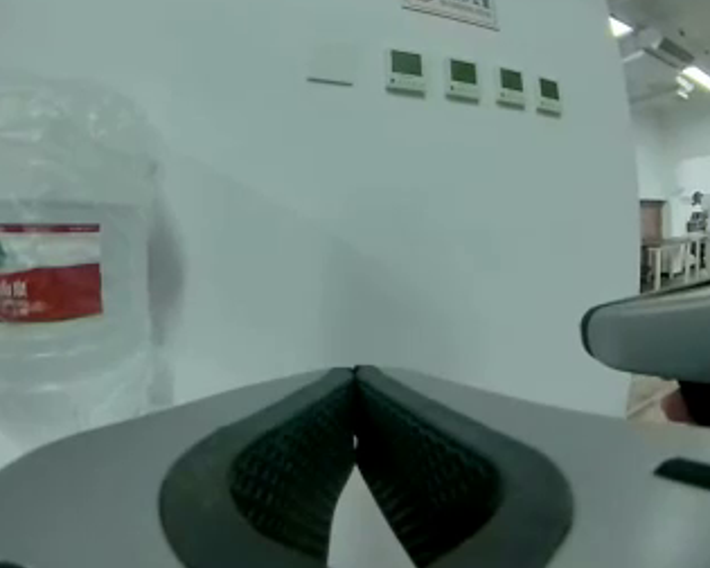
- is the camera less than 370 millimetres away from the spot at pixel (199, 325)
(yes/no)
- no
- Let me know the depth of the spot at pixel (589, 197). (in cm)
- 72.9 centimetres.
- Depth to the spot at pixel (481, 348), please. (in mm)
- Approximately 688 millimetres.
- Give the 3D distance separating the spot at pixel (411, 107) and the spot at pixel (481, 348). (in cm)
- Roughly 50.2 centimetres in a straight line.
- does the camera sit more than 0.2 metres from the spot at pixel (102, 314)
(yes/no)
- yes
